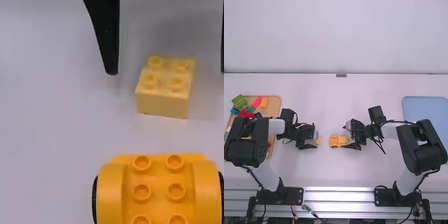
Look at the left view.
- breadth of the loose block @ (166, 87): 32 mm
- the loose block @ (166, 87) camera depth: 198 mm
